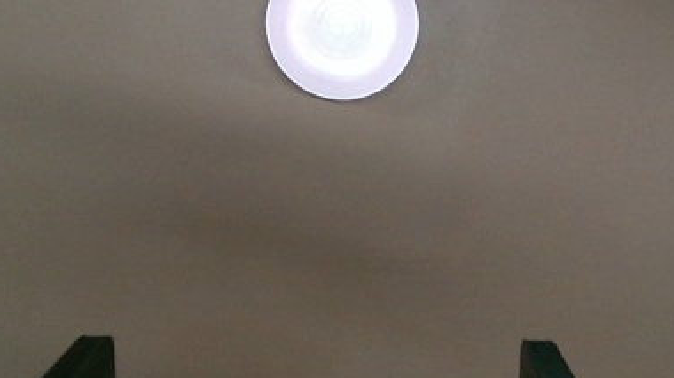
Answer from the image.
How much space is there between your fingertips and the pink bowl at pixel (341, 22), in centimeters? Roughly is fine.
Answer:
Approx. 43 centimeters.
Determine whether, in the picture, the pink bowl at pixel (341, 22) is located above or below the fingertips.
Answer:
Above.
